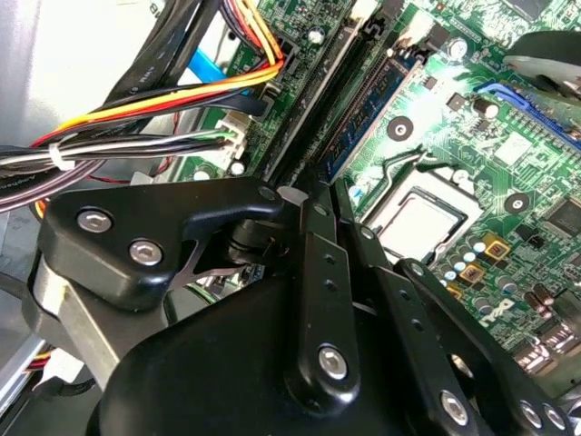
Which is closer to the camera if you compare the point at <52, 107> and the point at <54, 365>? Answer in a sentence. I'd say the point at <54, 365>.
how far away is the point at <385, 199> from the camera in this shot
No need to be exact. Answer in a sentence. It's 7 inches away.
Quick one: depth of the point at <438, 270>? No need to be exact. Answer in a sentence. The depth is 8 inches.
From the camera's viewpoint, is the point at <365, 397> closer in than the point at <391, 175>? yes
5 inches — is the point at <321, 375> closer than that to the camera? yes
